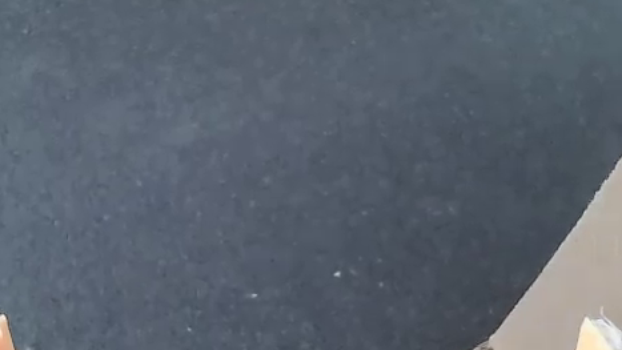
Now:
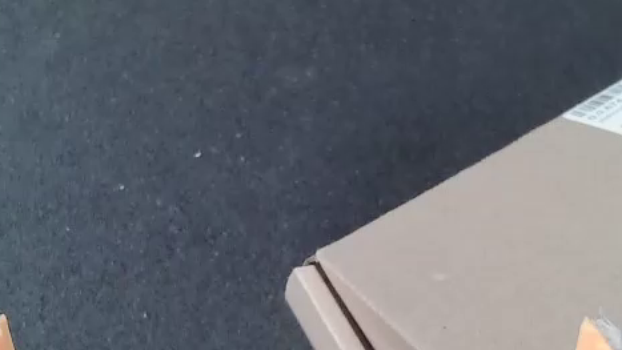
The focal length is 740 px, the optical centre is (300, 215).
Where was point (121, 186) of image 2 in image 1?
[253, 294]
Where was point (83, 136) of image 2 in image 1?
[215, 235]
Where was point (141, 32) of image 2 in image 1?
[286, 139]
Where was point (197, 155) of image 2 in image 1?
[336, 274]
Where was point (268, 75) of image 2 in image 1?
[412, 204]
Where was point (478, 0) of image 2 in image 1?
[606, 157]
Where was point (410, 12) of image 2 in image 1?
[547, 161]
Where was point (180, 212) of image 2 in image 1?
[313, 330]
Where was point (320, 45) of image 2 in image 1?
[463, 182]
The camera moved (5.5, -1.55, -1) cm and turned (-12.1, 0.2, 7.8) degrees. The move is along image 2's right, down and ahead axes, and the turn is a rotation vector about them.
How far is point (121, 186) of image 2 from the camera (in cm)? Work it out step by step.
Match in image 1: (253, 294)
Lens distortion: small
With the camera's turn undone = (253, 294) rotated by (12.1, -0.2, -7.8) degrees = (251, 143)
Parallax in x = 251 - 121 = 130 px
Pixels from centre = 251 - 300 = -49 px
Depth = (focal length * move right - pixels from centre * move ahead) / parallax = (740 * 5.5 - (-49) * (-1)) / 130 = (4070 - 49) / 130 = 4021 / 130 = 30.9 cm
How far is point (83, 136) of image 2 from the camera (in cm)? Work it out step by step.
Match in image 1: (215, 235)
Lens distortion: too large to triangulate
Depth ≈ 30.4 cm
